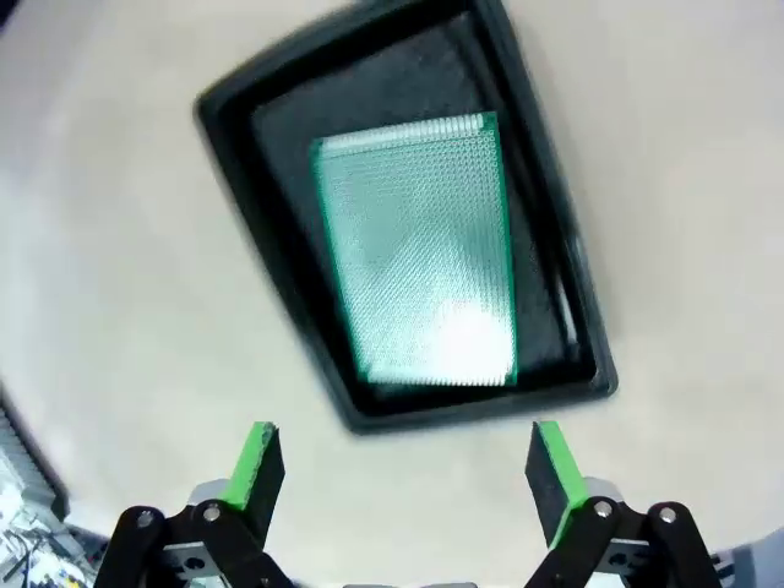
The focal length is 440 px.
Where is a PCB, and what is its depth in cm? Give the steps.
Location: (423, 252)
Endpoints: (334, 271), (510, 245)
Apparent span = sqrt((510 - 334)^2 + (271 - 245)^2) = 178 px
Real span ≈ 7.8 cm
Depth = focal length * real span / apparent span = 440 * 7.8 / 178 = 19.3 cm
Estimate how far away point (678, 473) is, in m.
0.21
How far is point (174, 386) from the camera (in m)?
0.30
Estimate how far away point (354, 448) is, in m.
0.27
